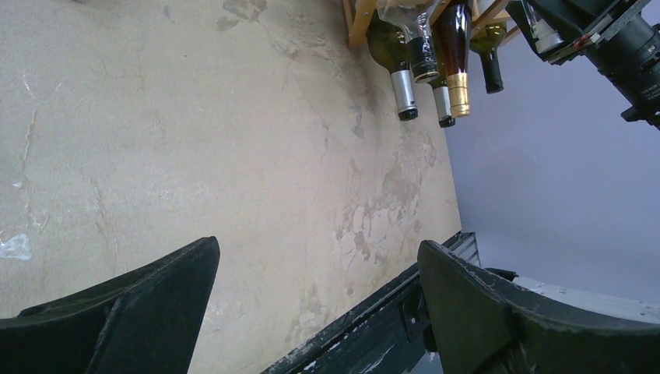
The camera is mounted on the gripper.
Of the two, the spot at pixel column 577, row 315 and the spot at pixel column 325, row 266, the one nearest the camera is the spot at pixel column 577, row 315.
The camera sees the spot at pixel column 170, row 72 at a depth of 313 millimeters.
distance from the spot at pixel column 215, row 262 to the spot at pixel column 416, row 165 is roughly 573 millimeters
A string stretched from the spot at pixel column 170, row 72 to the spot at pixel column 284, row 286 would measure 251 millimeters.
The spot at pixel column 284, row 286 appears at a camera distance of 384 millimeters.
